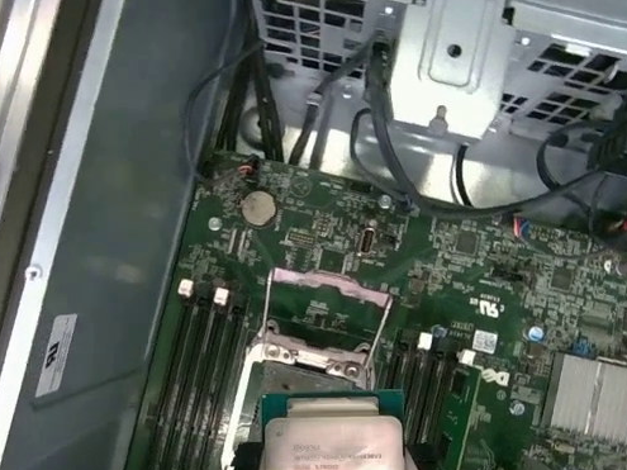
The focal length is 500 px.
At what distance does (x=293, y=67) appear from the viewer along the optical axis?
12.47 inches

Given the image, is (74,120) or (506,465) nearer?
(74,120)

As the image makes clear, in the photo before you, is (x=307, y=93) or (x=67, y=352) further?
(x=307, y=93)

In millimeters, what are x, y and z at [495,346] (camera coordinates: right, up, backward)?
(105, -64, -286)

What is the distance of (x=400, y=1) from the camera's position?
8.99 inches

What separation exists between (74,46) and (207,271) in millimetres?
161

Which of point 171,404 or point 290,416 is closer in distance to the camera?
point 290,416

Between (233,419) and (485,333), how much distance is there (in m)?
0.153

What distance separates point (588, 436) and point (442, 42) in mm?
224

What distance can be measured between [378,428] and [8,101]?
32.0 centimetres

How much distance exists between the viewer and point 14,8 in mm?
338

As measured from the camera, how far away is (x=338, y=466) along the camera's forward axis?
0.489 ft

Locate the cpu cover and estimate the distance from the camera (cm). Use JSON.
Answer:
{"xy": [333, 280], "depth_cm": 24.0}

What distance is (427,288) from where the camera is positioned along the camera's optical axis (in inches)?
11.46

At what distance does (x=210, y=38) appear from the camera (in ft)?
0.907

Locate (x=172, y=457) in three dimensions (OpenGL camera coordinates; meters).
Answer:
(-0.081, -0.128, -0.279)

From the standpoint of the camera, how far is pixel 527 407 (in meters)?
0.282

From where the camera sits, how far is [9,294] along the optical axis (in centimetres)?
14.5
